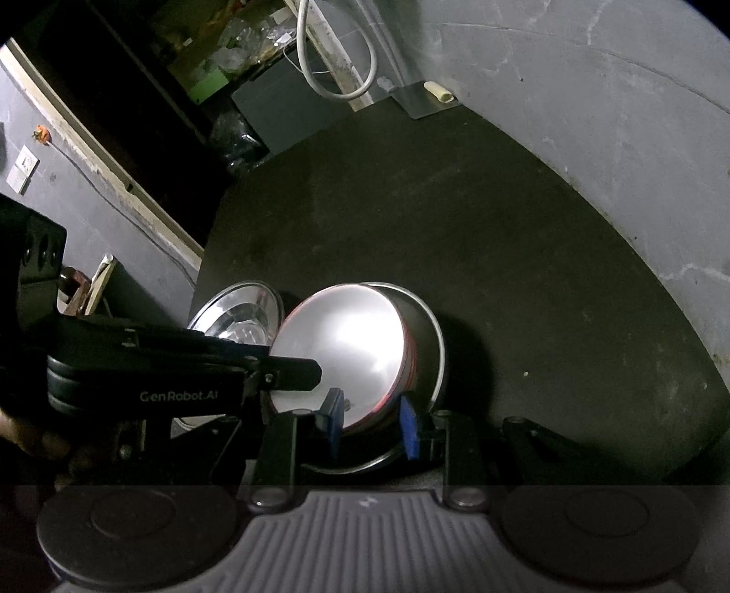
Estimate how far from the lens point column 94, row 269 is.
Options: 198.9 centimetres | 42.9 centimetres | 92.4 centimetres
92.4 centimetres
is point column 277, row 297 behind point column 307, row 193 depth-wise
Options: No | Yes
No
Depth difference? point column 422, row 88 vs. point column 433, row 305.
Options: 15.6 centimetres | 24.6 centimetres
24.6 centimetres
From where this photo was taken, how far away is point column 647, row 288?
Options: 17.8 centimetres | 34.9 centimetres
17.8 centimetres
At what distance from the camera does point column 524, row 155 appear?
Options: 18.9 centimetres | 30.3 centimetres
30.3 centimetres
